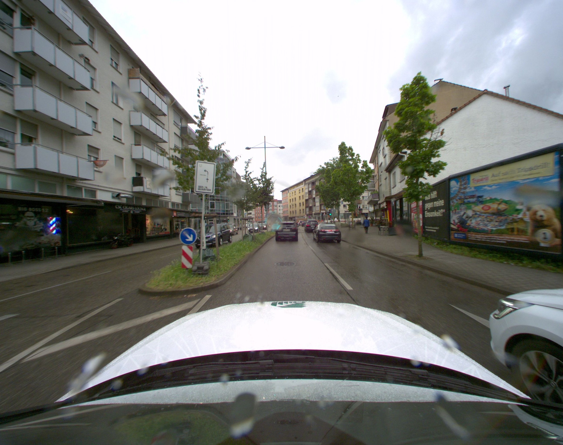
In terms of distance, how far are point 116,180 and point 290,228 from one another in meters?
14.0

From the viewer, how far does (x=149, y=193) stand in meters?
20.0

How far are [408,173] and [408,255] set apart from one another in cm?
322

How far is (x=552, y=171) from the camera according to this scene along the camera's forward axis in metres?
5.34

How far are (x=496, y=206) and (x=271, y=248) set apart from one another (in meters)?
9.46

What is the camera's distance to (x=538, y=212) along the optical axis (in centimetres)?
568

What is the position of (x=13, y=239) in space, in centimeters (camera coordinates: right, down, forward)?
(-1308, 89, 1013)

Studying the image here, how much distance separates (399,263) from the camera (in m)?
7.48

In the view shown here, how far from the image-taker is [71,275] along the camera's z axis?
734 cm

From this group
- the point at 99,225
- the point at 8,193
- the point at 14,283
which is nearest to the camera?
the point at 14,283

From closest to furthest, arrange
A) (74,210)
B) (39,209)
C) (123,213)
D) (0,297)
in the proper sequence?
1. (0,297)
2. (39,209)
3. (74,210)
4. (123,213)

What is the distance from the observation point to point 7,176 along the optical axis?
9998mm

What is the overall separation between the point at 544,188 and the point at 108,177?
22507mm

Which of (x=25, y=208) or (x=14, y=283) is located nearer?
(x=14, y=283)

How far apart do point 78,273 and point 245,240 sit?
698cm

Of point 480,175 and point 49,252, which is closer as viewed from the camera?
point 480,175

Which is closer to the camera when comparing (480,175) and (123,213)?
(480,175)

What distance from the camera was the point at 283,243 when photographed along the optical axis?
15217 mm

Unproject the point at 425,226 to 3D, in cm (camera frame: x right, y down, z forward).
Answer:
(832, 28, 1255)

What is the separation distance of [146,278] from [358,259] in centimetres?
731

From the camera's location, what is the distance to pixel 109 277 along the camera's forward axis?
6.56 m

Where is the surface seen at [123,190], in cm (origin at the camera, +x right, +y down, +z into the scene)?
(-1313, -249, 1708)

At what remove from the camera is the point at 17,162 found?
33.4ft
